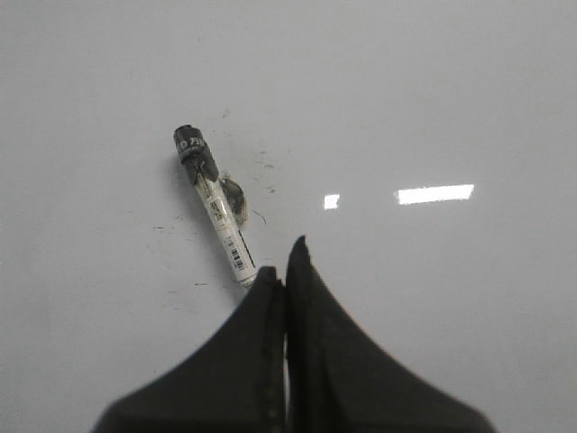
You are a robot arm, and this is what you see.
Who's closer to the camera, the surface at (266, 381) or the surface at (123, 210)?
The surface at (266, 381).
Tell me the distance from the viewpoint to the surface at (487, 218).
31.9 cm.
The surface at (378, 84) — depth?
33.2 cm.
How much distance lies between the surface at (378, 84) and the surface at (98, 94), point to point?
20.9 cm.
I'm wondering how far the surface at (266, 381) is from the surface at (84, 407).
30.2 cm.
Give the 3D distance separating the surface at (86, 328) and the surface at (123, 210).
8.7 cm.
